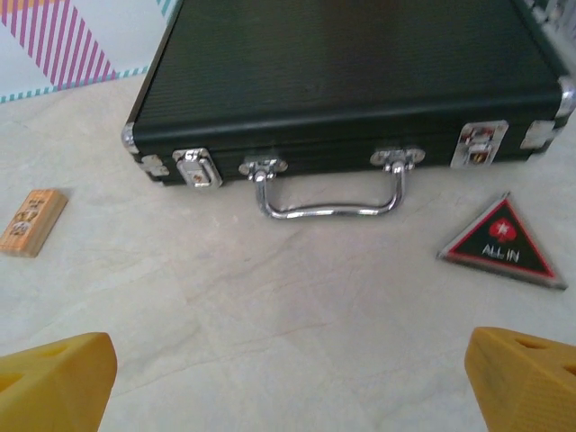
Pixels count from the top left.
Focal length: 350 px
Q: If a crop box centered on the chrome handle at (328, 193) were slid until it was centered on the triangular badge at (501, 244), would it slide left or right?
A: Right
Q: Sorting detections by x descending, would the triangular badge at (501, 244) come after or before an object sitting exactly at the image centre?
A: Before
